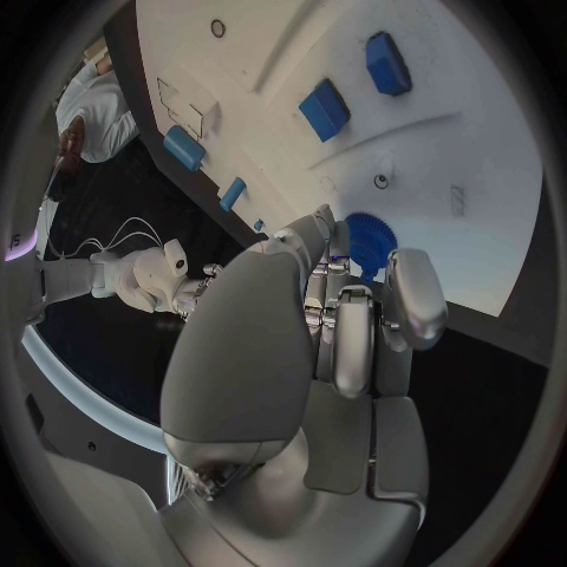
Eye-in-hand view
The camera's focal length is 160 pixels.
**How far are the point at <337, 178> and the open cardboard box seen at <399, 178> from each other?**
I can't tell, because I don't see any open cardboard box.

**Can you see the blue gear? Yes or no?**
Yes

